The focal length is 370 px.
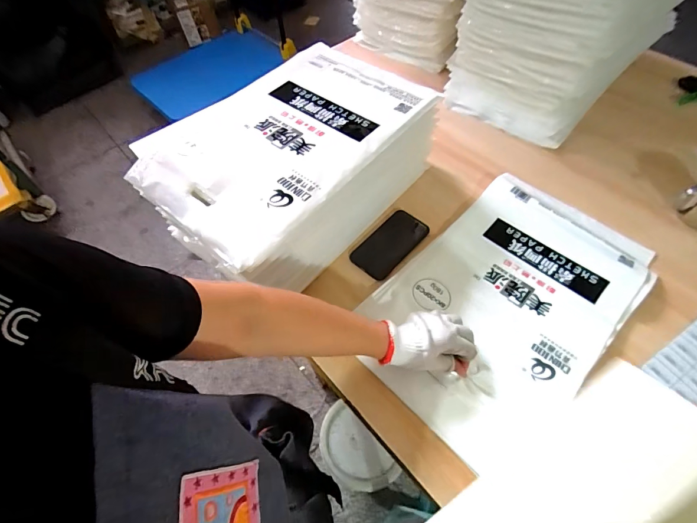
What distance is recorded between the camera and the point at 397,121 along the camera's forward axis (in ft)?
1.923

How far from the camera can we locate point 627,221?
72.3 centimetres

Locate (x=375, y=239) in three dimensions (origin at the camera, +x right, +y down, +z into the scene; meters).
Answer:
(0.049, -0.041, 0.677)

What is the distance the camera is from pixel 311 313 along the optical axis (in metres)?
0.423

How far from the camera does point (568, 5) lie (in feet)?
2.038

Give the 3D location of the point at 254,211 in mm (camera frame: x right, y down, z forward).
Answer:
(-127, -67, 494)

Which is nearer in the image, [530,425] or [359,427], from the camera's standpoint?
[530,425]

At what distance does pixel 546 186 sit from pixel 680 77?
500 millimetres

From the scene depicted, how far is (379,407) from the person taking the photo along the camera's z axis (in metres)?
0.523

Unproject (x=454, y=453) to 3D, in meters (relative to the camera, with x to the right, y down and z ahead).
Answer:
(0.139, 0.254, 0.484)

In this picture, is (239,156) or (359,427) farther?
(359,427)

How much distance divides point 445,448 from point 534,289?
0.295 metres

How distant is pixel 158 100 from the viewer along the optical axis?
2064 mm

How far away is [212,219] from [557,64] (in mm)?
704

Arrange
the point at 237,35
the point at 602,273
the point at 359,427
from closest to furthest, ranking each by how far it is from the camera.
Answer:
the point at 602,273 → the point at 359,427 → the point at 237,35

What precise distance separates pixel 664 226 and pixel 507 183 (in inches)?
11.86

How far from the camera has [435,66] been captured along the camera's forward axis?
0.976m

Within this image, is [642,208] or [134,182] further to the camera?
[642,208]

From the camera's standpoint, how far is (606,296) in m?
0.593

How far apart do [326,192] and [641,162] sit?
692mm

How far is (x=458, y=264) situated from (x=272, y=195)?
33.4cm

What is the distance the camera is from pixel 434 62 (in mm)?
973

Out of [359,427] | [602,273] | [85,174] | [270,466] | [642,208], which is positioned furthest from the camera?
[85,174]
